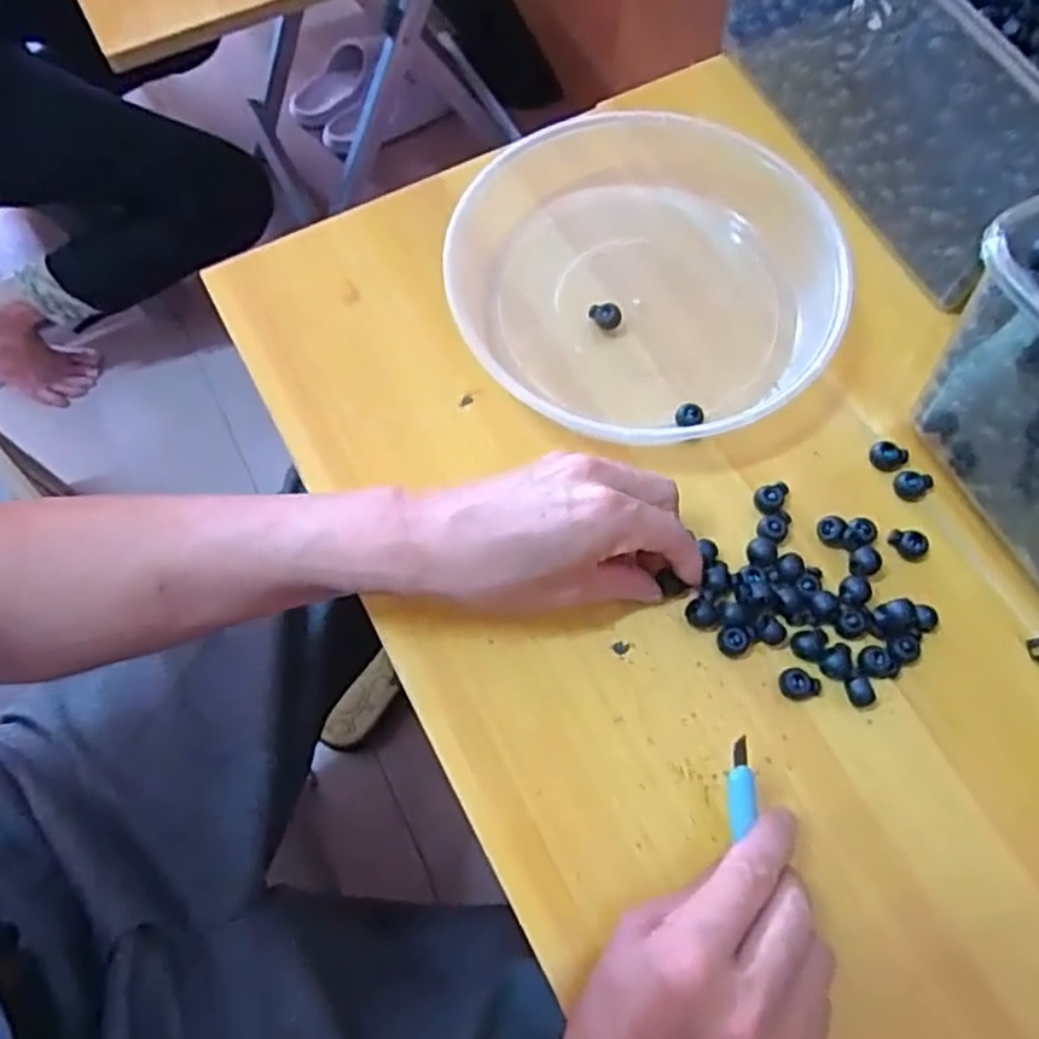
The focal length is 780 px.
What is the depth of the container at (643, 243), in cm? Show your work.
Endpoints: (443, 278), (853, 278)
Real span ≈ 24.0 cm
Span in pixels = 853 - 443 = 410 px
Distance = focal length × real span / span in pixels = 780 × 24.0 / 410 = 45.7 cm
